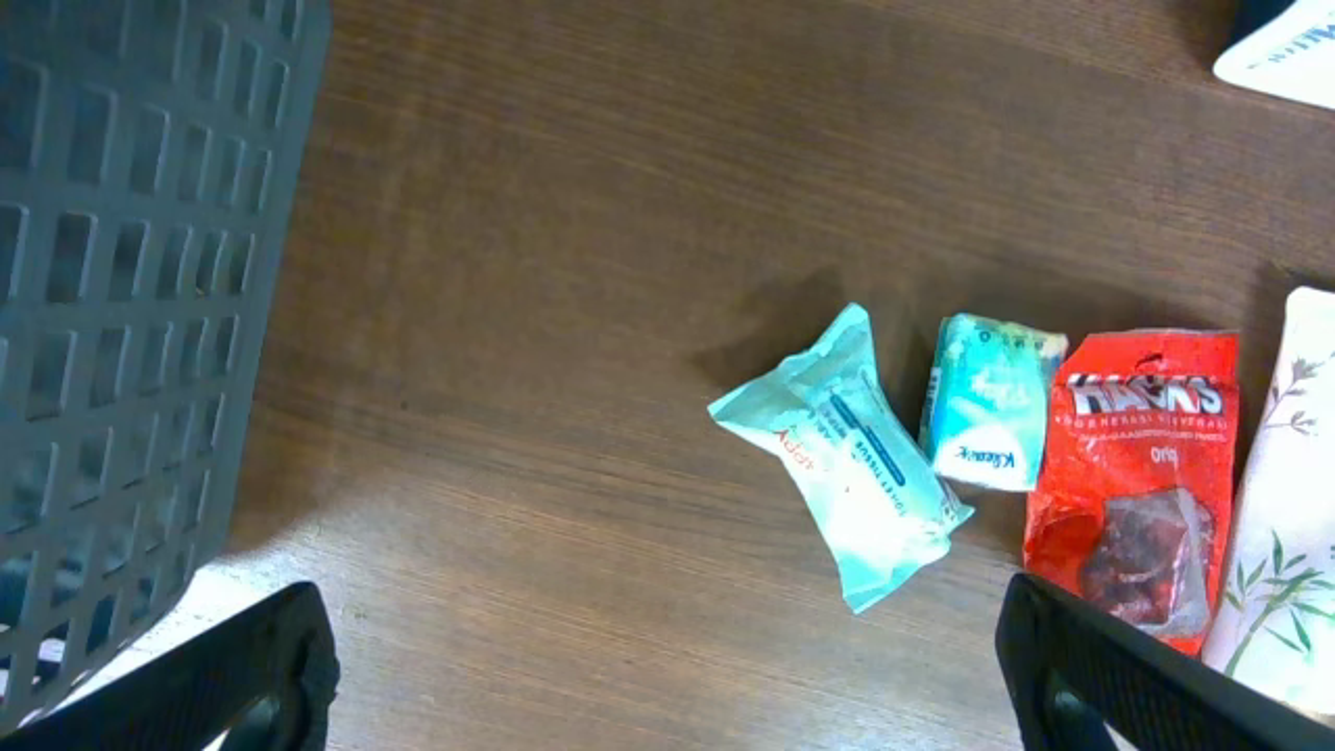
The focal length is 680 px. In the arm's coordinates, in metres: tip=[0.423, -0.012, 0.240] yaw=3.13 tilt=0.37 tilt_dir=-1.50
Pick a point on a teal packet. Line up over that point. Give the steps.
Teal packet: pixel (860, 453)
Where the gripper would land: (683, 401)
Error right in the image ≈ 0.077 m
Error up in the image ≈ -0.016 m
Image right, in the arm's axes = (cos(yaw), sin(yaw)) = (cos(3.13), sin(3.13)) = (-1.000, 0.012)
Image up, in the arm's axes = (-sin(yaw), cos(yaw)) = (-0.012, -1.000)
Move = error right × image right + error up × image up = 0.077 × (-1.000, 0.012) + (-0.016) × (-0.012, -1.000) = (-0.077, 0.017) m
Goal = tip + move = (0.423, -0.012) + (-0.077, 0.017) = (0.346, 0.005) m
Length of the move = √((-0.077)² + 0.017²) = 0.079 m
Lined up already (within 0.02 m)? 0.079 ≥ 0.02, so no
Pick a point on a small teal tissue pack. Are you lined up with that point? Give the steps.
Small teal tissue pack: pixel (983, 401)
Where the gripper would land: (683, 401)
Error right in the image ≈ 0.137 m
Error up in the image ≈ 0.006 m
Image right, in the arm's axes = (cos(yaw), sin(yaw)) = (cos(3.13), sin(3.13)) = (-1.000, 0.012)
Image up, in the arm's axes = (-sin(yaw), cos(yaw)) = (-0.012, -1.000)
Move = error right × image right + error up × image up = 0.137 × (-1.000, 0.012) + 0.006 × (-0.012, -1.000) = (-0.137, -0.004) m
Goal = tip + move = (0.423, -0.012) + (-0.137, -0.004) = (0.286, -0.016) m
Length of the move = √((-0.137)² + (-0.004)²) = 0.137 m
Lined up (within 0.02 m)? 0.137 ≥ 0.02, so no
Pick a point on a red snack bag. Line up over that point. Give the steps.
Red snack bag: pixel (1137, 491)
Where the gripper would land: (683, 401)
Error right in the image ≈ 0.203 m
Error up in the image ≈ -0.033 m
Image right, in the arm's axes = (cos(yaw), sin(yaw)) = (cos(3.13), sin(3.13)) = (-1.000, 0.012)
Image up, in the arm's axes = (-sin(yaw), cos(yaw)) = (-0.012, -1.000)
Move = error right × image right + error up × image up = 0.203 × (-1.000, 0.012) + (-0.033) × (-0.012, -1.000) = (-0.203, 0.035) m
Goal = tip + move = (0.423, -0.012) + (-0.203, 0.035) = (0.220, 0.023) m
Length of the move = √((-0.203)² + 0.035²) = 0.206 m
Lined up already (within 0.02 m)? 0.206 ≥ 0.02, so no
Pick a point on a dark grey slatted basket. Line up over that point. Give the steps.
Dark grey slatted basket: pixel (126, 293)
Where the gripper would land: (683, 401)
Error right in the image ≈ -0.188 m
Error up in the image ≈ 0.049 m
Image right, in the arm's axes = (cos(yaw), sin(yaw)) = (cos(3.13), sin(3.13)) = (-1.000, 0.012)
Image up, in the arm's axes = (-sin(yaw), cos(yaw)) = (-0.012, -1.000)
Move = error right × image right + error up × image up = -0.188 × (-1.000, 0.012) + 0.049 × (-0.012, -1.000) = (0.187, -0.051) m
Goal = tip + move = (0.423, -0.012) + (0.187, -0.051) = (0.610, -0.063) m
Length of the move = √(0.187² + (-0.051)²) = 0.194 m
Lined up already (within 0.02 m)? 0.194 ≥ 0.02, so no
